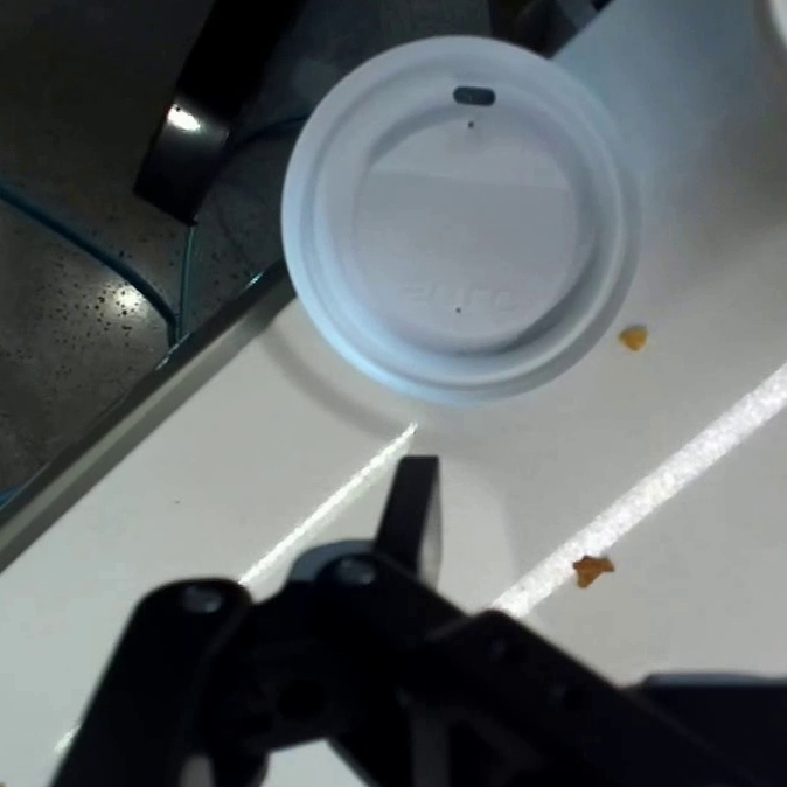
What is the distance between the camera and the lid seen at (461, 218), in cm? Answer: Its depth is about 23.7 cm.
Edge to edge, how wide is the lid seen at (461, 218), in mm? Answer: The lid seen at (461, 218): about 91 mm.
